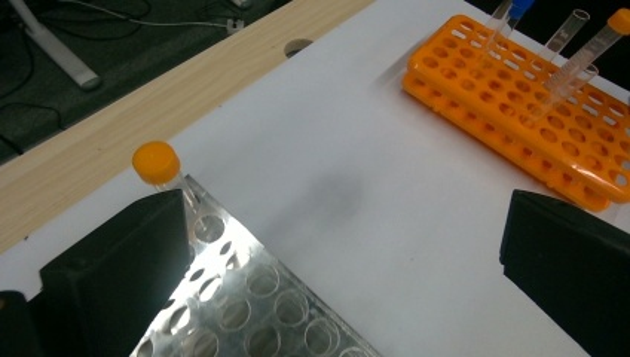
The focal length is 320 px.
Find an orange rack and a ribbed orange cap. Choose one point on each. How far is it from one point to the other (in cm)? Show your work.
Orange rack: at (568, 146), depth ≈ 30.9 cm
Ribbed orange cap: at (156, 159), depth ≈ 16.1 cm
Gap in the image plane ≈ 32.4 cm
Depth gap = 30.9 − 16.1 = 14.8 cm
Straight-line distance = √(gap in the image plane² + depth gap²) = √(32.4² + 14.8²) = 35.6 cm
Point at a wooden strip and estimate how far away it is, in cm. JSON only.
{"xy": [61, 170], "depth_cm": 30.9}
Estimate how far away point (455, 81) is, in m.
0.328
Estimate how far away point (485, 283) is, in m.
0.280
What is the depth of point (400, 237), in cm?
29.2
